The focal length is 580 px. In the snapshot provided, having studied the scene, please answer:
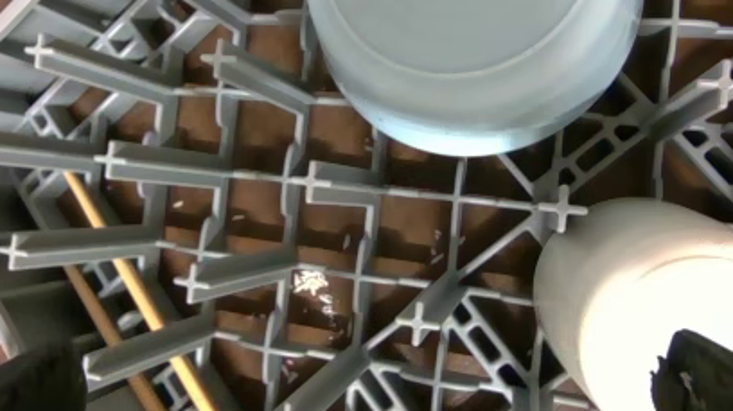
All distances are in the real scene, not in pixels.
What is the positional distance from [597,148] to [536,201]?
0.105ft

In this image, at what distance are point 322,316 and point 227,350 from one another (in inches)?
2.01

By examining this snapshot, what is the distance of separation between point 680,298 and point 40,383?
0.433ft

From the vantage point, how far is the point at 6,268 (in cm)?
26.9

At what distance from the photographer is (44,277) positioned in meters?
0.285

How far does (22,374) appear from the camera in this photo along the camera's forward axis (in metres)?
0.080

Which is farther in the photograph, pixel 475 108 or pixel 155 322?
pixel 155 322

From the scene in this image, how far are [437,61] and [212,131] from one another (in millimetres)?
155

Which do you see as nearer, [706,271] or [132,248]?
[706,271]

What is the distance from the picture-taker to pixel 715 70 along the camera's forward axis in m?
0.153

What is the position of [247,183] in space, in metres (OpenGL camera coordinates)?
(-0.058, 0.011, -0.283)

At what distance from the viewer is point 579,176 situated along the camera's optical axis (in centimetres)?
23.1

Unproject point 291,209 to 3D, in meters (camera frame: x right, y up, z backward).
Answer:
(-0.034, -0.001, -0.265)

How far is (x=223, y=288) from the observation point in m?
0.202

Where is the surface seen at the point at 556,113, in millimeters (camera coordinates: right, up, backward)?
(58, 28, -177)

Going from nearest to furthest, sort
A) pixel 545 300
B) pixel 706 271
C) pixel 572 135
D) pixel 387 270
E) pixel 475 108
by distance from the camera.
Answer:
pixel 706 271
pixel 475 108
pixel 545 300
pixel 572 135
pixel 387 270

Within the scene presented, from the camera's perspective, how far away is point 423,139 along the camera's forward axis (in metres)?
0.195

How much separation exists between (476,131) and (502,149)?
2.3cm

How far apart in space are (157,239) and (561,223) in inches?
8.01

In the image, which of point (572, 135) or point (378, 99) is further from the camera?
point (572, 135)

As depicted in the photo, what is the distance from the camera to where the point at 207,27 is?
0.937 ft

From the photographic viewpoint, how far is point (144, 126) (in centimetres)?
29.9

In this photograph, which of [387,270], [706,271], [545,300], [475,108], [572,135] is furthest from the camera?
[387,270]
